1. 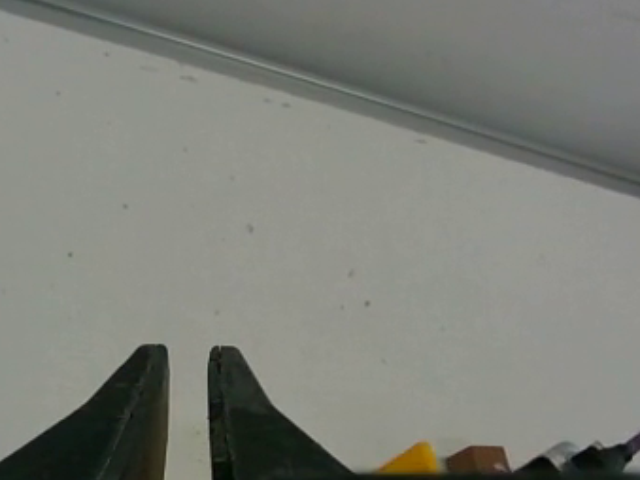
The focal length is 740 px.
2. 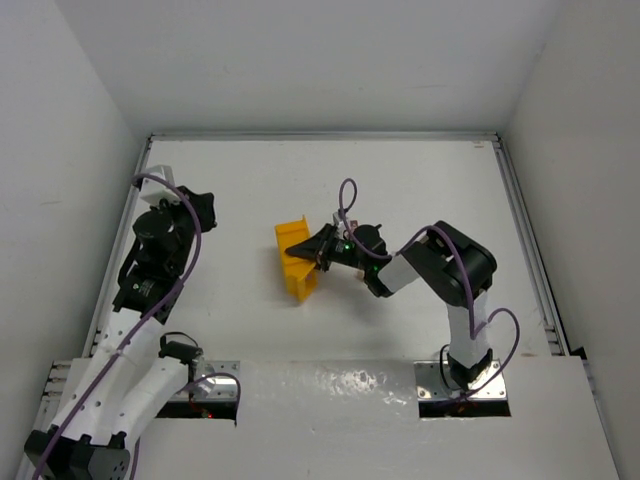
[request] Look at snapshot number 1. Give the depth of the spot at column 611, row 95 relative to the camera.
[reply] 31.7 inches
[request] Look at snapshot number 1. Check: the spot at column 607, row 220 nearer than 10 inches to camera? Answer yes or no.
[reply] no
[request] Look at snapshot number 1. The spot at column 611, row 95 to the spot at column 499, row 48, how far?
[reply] 5.8 inches
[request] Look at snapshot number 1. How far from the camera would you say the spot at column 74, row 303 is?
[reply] 17.6 inches
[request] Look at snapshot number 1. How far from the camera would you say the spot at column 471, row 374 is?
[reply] 22.4 inches
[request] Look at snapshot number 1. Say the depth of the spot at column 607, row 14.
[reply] 28.5 inches
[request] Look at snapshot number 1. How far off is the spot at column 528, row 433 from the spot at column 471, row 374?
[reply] 2.3 inches
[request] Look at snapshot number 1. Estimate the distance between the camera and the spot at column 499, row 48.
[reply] 29.1 inches
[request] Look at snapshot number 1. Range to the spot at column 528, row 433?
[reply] 22.2 inches
